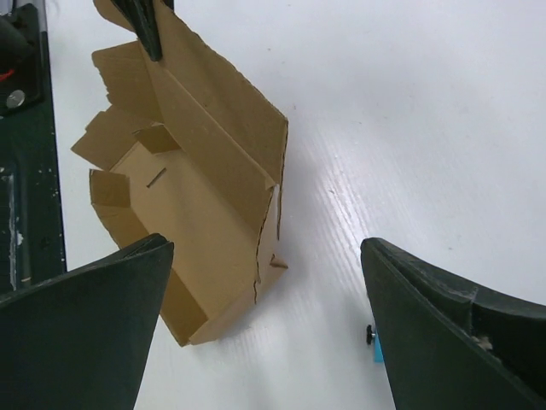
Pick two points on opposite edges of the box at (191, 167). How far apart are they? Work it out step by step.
Physical span: about 24.0 cm
Endpoints: (115, 46), (268, 288)
Span in pixels = sqrt((268 - 115)^2 + (288 - 46)^2) = 286 px
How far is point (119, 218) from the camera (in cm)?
35.5
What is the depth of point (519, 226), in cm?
28.4
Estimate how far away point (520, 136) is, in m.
0.306
